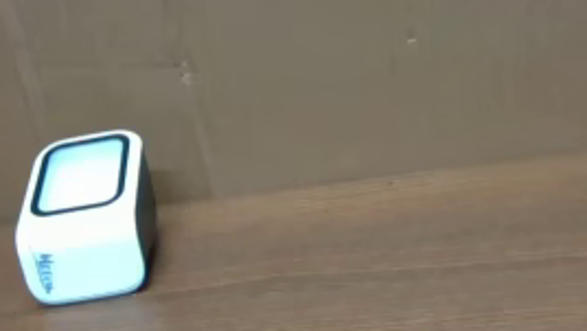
Input: What is the distance between the camera and the surface at (171, 23)?
Output: 59.8 centimeters
Input: The surface at (255, 75): less than 110 centimeters from camera? True or false?
Output: True
Input: Which has the lower depth value, the surface at (239, 167) or the surface at (463, 213)?
Output: The surface at (463, 213)
Input: the depth at the surface at (355, 7)?
Output: 57.6 centimeters
Input: How far is the surface at (255, 75) located from the surface at (520, 158)?
Output: 23.5 centimeters
Input: Find the depth of the surface at (520, 158).
Output: 60.4 centimeters
Input: From the camera's point of view, is the surface at (285, 130) more than 100 centimeters away? True or false?
Output: False
